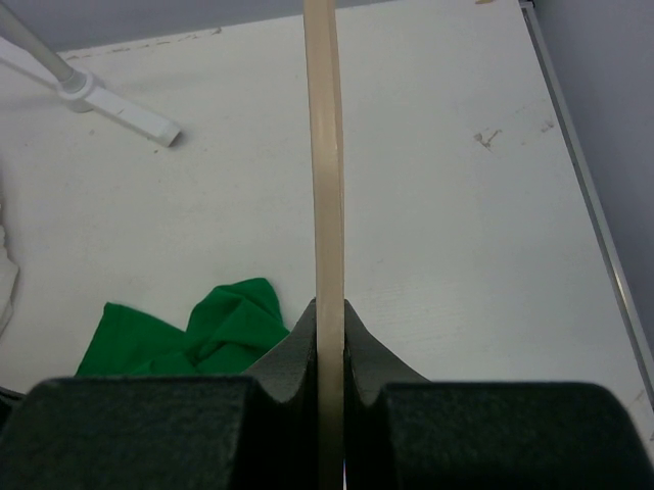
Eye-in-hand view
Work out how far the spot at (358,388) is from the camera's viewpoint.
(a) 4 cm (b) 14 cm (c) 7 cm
(c)

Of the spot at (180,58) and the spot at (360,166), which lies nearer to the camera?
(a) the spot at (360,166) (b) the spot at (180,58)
(a)

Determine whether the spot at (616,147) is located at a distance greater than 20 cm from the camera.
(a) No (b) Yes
(b)

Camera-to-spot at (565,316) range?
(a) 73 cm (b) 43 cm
(b)

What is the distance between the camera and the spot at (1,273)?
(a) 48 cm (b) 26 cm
(a)

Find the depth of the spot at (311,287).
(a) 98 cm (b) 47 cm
(b)

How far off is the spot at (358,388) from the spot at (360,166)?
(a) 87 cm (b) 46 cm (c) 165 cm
(b)

